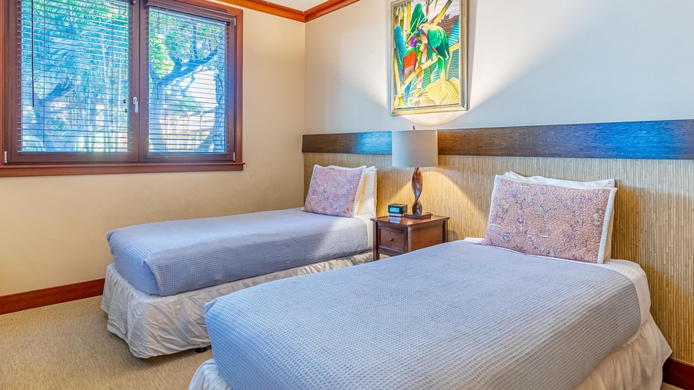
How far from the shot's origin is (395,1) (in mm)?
3392

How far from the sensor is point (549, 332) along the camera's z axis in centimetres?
139

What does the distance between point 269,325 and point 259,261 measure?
1.30 metres

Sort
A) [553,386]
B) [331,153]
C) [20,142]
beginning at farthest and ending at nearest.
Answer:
[331,153] > [20,142] > [553,386]

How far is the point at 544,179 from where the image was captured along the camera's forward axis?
2.50 m

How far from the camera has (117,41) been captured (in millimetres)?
3194

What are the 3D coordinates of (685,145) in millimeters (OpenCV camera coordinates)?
(1579, -232, 2075)

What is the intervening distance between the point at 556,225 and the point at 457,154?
96 centimetres

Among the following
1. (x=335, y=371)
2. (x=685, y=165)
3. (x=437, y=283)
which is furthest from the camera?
(x=685, y=165)

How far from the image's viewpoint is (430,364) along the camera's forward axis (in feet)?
3.66

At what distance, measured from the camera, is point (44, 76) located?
289 cm

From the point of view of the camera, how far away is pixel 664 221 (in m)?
2.19

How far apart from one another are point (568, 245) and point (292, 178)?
277 centimetres

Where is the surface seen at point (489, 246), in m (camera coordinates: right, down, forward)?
(0.79, 0.29, 2.44)

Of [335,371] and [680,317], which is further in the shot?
[680,317]

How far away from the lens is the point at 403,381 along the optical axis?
104cm

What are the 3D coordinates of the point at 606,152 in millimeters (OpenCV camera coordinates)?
(1364, -224, 2318)

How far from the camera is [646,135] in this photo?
218cm

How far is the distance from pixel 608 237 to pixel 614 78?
0.84 meters

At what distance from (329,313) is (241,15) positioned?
10.7 feet

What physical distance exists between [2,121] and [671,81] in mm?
3888

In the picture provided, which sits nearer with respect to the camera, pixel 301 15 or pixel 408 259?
pixel 408 259

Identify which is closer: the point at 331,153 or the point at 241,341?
the point at 241,341
